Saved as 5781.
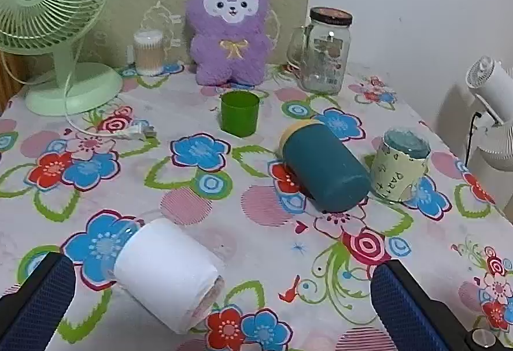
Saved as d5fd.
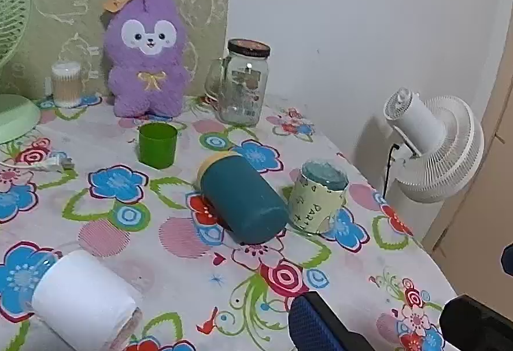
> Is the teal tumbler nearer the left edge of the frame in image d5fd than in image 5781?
Yes.
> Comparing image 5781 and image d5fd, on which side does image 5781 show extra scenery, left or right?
Left.
